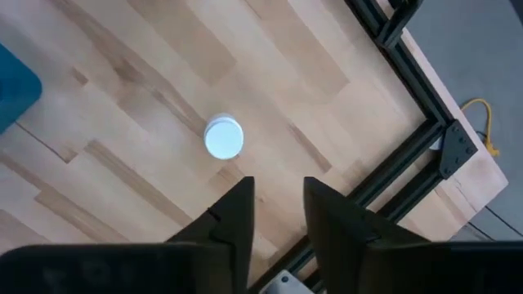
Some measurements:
- The gripper needs to line up with the smooth round white bottle cap at (224, 131); what side-to-side move does that take? Reply in plain English.
- My estimate is 44 mm to the left.
- Would the gripper still be short of the smooth round white bottle cap at (224, 131) after advancing 340 mm in the direction it points?
- No
